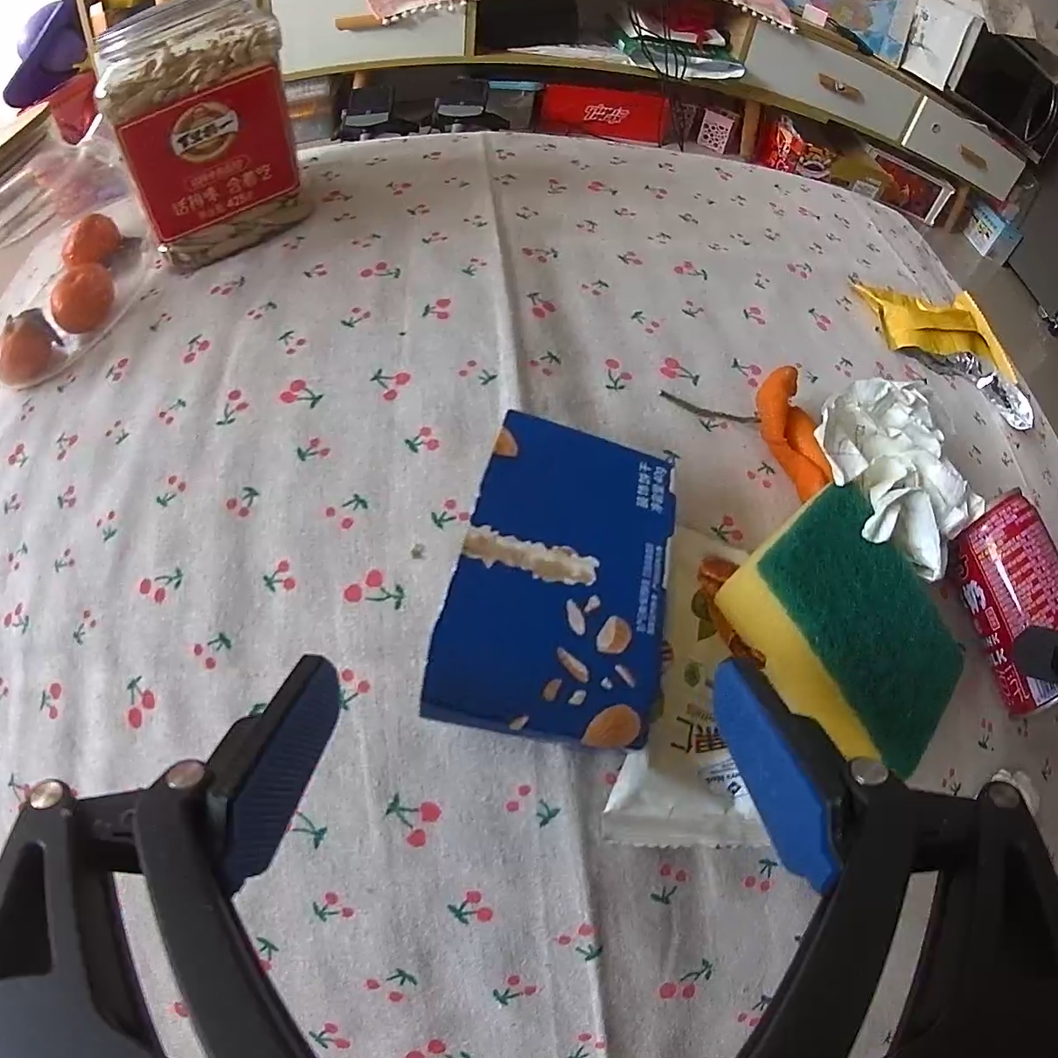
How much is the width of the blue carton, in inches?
It's about 2.2 inches across.
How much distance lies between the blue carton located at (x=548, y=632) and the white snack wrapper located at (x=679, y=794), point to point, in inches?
approx 2.4 inches
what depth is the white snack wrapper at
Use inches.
Somewhere near 5.1 inches.
